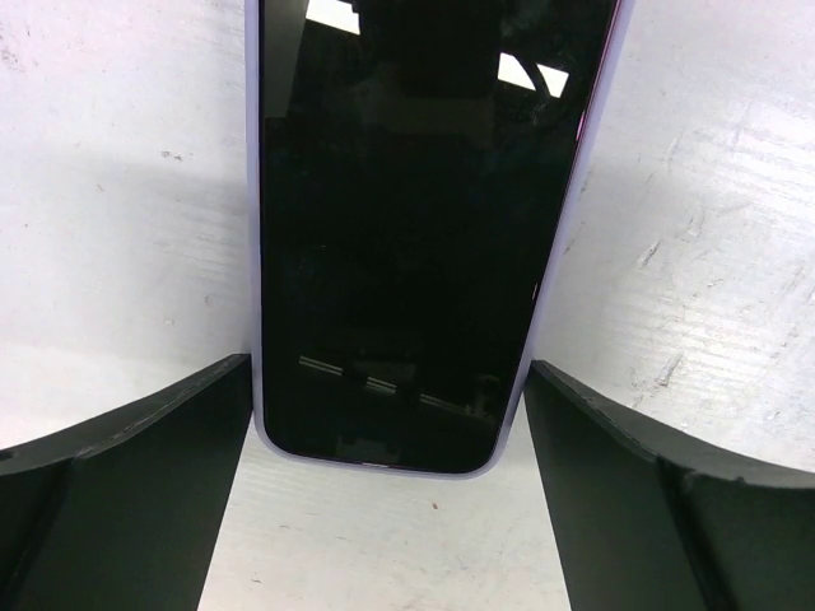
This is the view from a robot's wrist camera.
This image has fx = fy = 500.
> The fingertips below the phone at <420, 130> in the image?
yes
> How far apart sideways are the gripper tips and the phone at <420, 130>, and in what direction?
0.3 inches right
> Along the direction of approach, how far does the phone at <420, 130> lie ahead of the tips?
0.8 inches
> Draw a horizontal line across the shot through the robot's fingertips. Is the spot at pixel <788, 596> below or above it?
below
